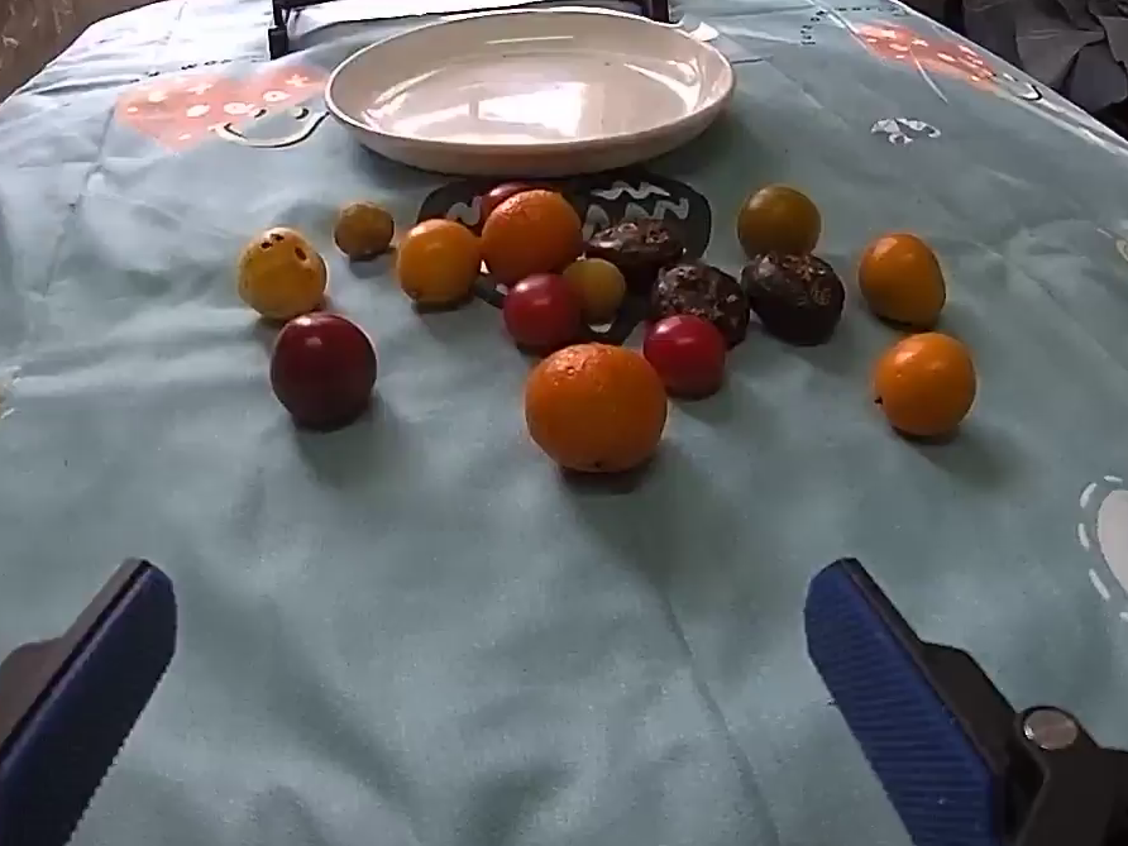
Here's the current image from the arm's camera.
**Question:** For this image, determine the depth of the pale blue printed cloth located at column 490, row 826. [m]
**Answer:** Close to 0.158 m.

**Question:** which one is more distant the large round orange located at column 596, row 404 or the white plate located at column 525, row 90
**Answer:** My answer is the white plate.

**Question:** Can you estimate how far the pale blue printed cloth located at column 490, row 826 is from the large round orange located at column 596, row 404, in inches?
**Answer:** Approximately 5.0 in.

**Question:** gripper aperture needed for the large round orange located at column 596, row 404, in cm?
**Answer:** I'd put it at 4.5 cm.

